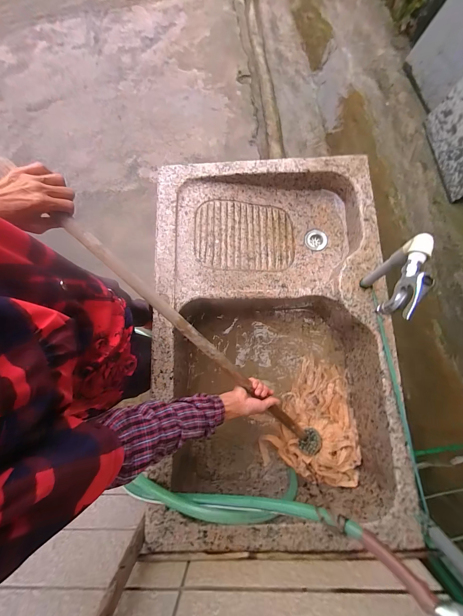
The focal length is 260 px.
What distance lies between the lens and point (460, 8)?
116.4 centimetres

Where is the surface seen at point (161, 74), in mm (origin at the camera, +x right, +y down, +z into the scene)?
(-410, -1367, 1496)

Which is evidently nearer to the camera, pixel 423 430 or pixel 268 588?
pixel 268 588

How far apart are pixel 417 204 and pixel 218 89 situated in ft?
4.193

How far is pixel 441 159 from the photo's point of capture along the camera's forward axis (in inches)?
52.42

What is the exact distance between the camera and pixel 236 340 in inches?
29.26

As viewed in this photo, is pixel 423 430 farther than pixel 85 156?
No

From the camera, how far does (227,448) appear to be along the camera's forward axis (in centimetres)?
70.5

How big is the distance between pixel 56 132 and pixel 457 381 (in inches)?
96.86

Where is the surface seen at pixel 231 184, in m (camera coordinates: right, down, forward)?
(0.000, -0.332, 0.689)

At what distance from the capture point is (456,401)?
1.179 m

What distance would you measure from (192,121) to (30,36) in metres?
1.144

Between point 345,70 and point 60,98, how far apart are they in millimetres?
1692

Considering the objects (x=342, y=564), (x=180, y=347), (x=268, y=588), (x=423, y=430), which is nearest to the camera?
(x=268, y=588)

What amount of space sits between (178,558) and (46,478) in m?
0.465

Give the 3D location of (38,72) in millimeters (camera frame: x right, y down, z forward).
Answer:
(-1132, -1379, 1497)

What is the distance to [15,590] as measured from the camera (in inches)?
17.11

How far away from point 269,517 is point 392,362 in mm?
402

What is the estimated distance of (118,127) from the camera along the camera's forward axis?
1438 millimetres

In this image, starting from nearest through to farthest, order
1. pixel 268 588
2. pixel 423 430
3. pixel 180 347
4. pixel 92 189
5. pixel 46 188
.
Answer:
pixel 46 188 → pixel 268 588 → pixel 180 347 → pixel 423 430 → pixel 92 189

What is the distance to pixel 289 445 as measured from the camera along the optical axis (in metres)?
0.684

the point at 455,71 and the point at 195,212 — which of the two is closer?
the point at 195,212

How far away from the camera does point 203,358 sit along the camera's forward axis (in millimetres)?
731
